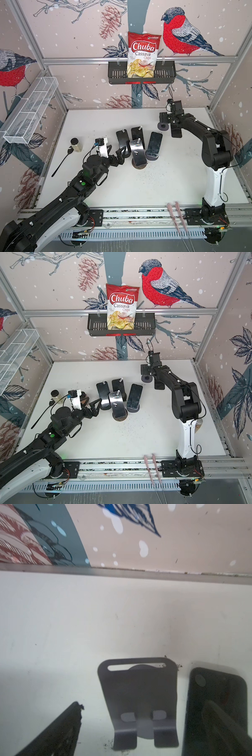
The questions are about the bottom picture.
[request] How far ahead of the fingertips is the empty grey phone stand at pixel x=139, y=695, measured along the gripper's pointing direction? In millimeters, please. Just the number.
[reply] 18
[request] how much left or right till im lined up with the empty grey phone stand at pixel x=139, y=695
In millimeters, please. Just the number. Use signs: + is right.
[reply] -2
